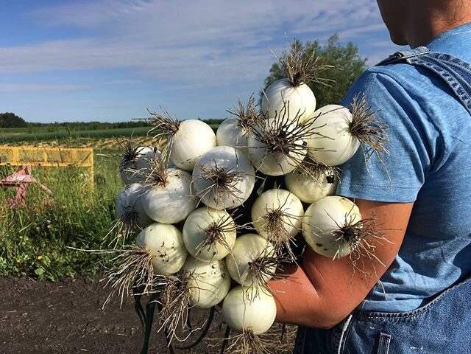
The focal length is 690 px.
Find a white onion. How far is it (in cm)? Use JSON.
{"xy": [231, 170], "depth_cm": 101.2}
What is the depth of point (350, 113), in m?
1.025
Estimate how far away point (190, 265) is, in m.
1.063
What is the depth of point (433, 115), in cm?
99.9
